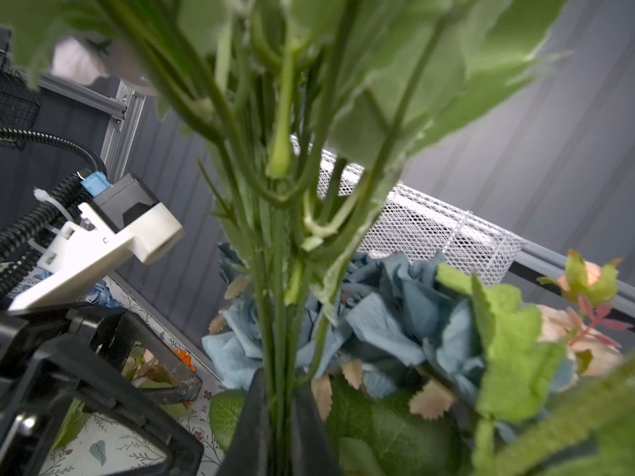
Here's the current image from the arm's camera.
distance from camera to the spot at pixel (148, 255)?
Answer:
~14.9 cm
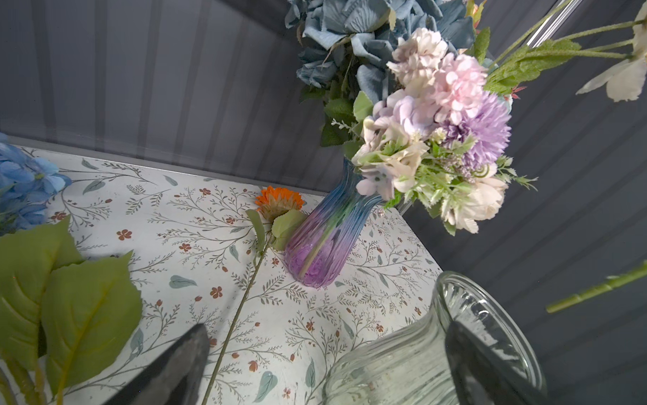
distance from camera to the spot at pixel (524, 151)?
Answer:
~60.7 cm
